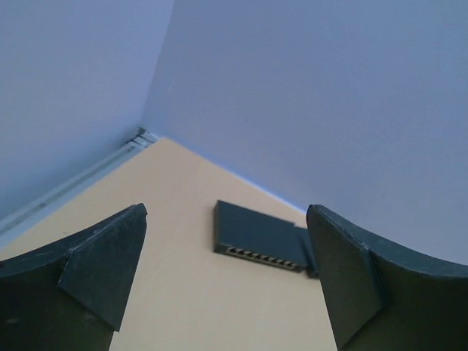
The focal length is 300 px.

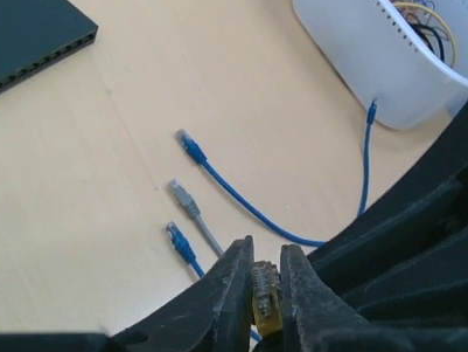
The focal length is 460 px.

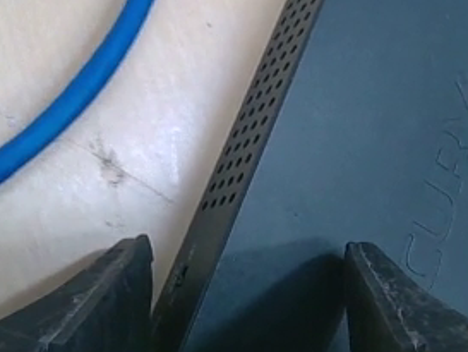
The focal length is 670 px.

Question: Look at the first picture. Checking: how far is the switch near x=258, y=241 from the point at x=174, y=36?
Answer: Approximately 41.5 centimetres

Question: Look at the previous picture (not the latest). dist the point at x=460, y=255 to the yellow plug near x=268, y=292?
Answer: Approximately 6.0 centimetres

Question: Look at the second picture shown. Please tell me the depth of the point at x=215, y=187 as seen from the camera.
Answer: Approximately 50.0 centimetres

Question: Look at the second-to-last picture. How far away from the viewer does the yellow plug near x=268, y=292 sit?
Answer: Approximately 13.9 centimetres

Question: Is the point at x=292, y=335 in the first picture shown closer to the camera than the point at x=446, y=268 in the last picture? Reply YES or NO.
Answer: NO

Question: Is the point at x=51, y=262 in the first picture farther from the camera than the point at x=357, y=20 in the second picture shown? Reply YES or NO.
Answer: NO

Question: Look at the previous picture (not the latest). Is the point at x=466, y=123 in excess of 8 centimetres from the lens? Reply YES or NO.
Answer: YES

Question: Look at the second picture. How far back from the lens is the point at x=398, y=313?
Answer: Approximately 13.2 centimetres

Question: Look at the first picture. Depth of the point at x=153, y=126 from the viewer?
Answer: Approximately 66.5 centimetres

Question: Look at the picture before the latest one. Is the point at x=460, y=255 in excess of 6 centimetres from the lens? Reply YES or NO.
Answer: YES

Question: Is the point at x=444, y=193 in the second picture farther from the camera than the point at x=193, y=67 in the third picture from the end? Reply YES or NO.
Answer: NO

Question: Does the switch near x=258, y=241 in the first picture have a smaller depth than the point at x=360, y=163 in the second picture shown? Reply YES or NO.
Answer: YES

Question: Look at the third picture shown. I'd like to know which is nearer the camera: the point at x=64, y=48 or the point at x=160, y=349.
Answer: The point at x=160, y=349

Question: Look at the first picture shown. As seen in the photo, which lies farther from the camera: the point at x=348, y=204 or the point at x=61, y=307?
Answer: The point at x=348, y=204

